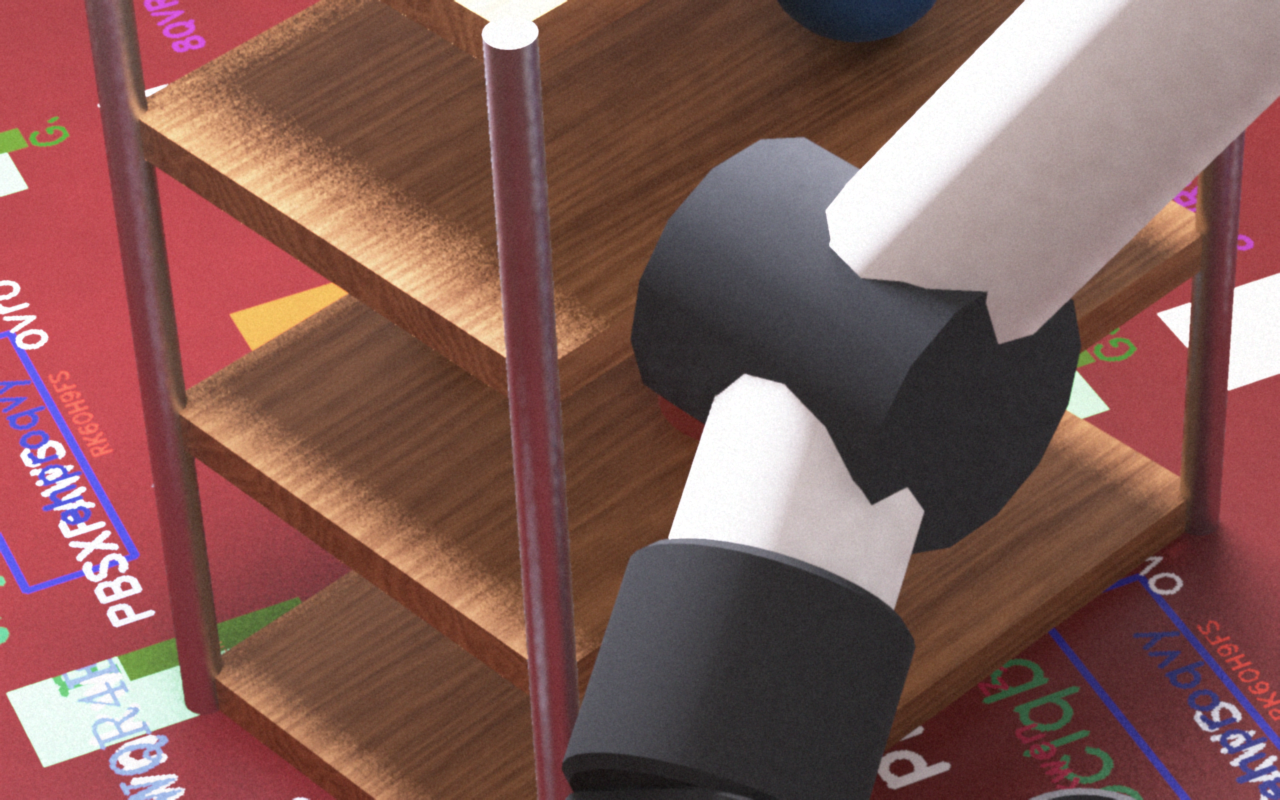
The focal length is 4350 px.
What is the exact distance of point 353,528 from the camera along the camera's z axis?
1.498 m

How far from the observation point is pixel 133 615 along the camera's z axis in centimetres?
168.5

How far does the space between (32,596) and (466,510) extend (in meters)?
0.265

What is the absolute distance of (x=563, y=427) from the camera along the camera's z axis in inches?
60.44

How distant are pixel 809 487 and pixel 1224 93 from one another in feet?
0.454

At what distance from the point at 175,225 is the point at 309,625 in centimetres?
28.5

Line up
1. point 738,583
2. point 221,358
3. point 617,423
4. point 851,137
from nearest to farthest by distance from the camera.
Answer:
point 738,583 < point 851,137 < point 617,423 < point 221,358

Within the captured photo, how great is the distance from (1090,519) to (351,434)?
31.5cm

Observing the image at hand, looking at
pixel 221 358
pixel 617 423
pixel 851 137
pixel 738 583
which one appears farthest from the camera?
pixel 221 358

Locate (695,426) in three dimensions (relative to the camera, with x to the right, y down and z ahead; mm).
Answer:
(19, 9, 1524)

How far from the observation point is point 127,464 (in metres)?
1.755

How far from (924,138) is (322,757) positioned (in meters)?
0.605

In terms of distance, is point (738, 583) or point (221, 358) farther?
point (221, 358)

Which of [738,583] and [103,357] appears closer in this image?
[738,583]

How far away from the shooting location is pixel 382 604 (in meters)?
1.660

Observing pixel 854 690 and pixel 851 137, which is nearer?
pixel 854 690

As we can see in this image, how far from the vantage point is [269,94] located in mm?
1473

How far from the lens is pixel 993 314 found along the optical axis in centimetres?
106.0

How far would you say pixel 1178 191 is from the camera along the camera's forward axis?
1.051 m

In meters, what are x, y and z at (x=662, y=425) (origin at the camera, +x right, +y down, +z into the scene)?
(0.008, 0.009, 1.534)

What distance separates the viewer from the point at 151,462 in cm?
156.6

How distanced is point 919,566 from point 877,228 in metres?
0.616

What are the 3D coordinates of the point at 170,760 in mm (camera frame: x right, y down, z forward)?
(-175, 135, 1623)
